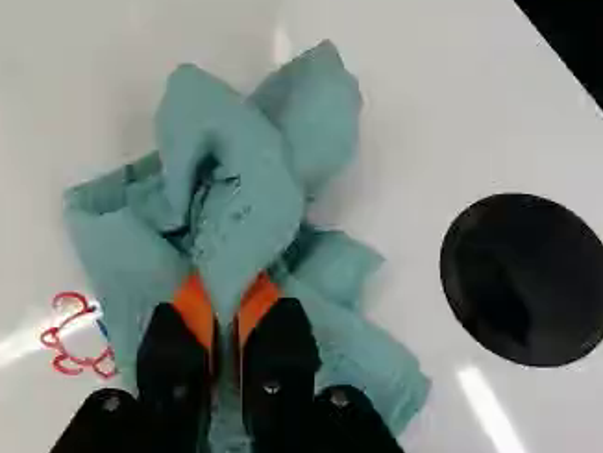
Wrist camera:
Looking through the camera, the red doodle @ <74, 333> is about 22 cm away.
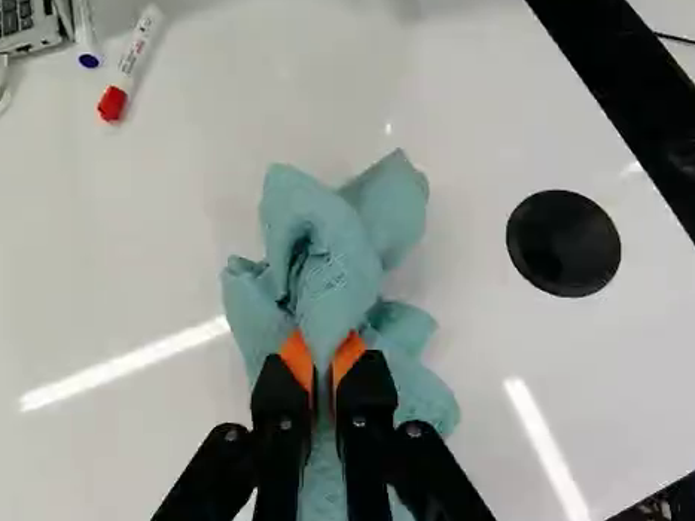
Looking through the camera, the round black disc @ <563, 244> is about 30 cm away.
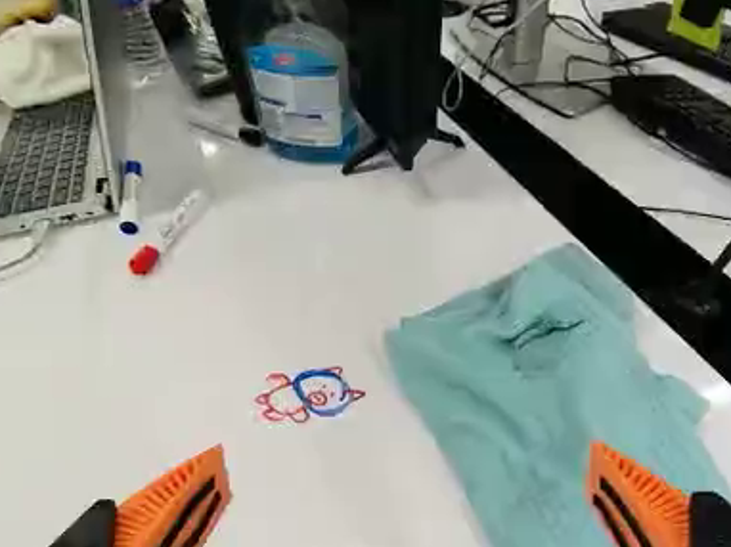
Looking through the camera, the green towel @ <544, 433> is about 29 cm away.
